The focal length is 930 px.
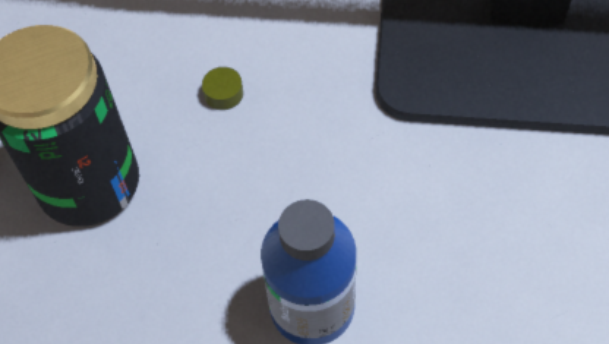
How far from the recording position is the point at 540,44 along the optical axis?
68.0 centimetres

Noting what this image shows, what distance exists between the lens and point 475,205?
2.064 ft

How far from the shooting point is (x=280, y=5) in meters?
0.719

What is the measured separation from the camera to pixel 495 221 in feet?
2.043

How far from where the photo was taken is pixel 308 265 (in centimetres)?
50.5
